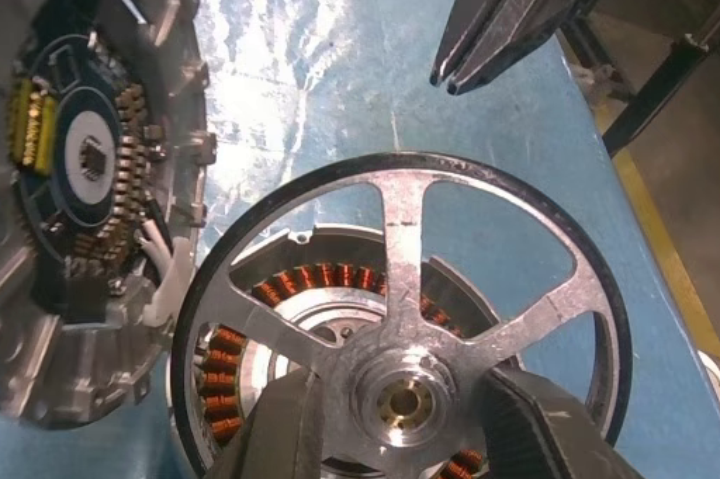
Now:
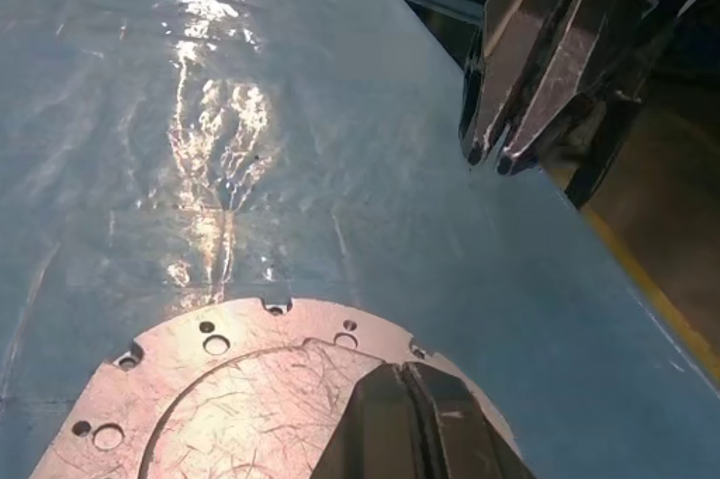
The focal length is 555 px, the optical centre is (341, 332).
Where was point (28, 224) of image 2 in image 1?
hidden
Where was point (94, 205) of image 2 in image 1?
hidden
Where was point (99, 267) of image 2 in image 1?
hidden
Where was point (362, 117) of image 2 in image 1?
[430, 21]
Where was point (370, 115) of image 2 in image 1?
[438, 21]
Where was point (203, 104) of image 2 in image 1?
out of view
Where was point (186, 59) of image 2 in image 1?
out of view
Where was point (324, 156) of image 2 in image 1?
[391, 54]
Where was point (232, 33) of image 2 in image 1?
out of view
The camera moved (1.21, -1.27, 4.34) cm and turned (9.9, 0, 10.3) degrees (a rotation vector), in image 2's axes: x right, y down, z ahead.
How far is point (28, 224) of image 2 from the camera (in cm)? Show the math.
Match in image 1: hidden, so can't triangulate
Depth by eye ≈ 19.8 cm
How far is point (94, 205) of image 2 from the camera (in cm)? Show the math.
Match in image 1: hidden, so can't triangulate
Depth by eye ≈ 21.1 cm
